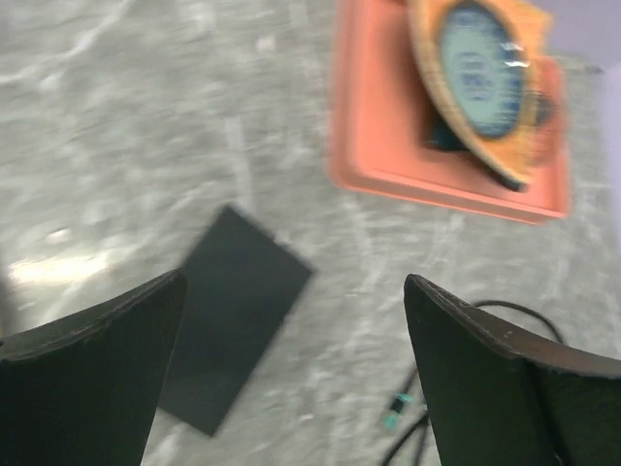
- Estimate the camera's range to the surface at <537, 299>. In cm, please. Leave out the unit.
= 51.5
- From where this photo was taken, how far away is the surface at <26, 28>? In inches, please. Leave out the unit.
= 11.1
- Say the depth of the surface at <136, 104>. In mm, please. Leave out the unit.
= 310
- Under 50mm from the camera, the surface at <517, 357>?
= No
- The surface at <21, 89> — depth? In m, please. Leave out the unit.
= 0.275
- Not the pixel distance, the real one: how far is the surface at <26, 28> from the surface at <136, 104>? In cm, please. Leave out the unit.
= 8.8
